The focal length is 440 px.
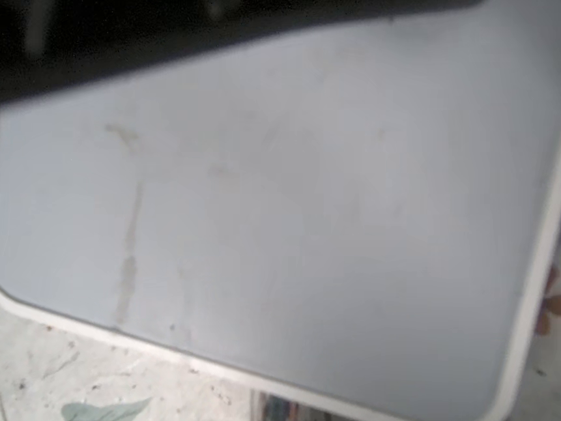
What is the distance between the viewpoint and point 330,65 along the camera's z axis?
0.245 feet

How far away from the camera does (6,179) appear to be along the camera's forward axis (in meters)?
0.09

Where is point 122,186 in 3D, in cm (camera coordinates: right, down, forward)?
(-3.0, -0.4, 8.4)

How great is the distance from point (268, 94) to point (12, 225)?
59 millimetres

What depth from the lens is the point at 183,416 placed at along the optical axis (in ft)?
0.33

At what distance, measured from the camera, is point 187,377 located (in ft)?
0.33

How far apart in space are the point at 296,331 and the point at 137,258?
0.03 meters

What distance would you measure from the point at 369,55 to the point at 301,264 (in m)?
0.03

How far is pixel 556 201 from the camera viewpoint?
6.7cm

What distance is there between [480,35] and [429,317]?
0.135 ft

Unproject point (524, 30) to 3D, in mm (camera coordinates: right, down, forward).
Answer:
(36, -24, 68)

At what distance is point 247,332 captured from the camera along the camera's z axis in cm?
7.7

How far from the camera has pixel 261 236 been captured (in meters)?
0.08

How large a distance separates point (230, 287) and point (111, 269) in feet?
0.08

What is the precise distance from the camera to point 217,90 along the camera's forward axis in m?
0.08

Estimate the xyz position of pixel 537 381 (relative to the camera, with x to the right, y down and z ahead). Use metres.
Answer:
(0.051, 0.032, 0.084)

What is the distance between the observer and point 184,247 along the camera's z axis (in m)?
0.08

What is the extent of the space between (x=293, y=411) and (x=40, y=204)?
0.07 m
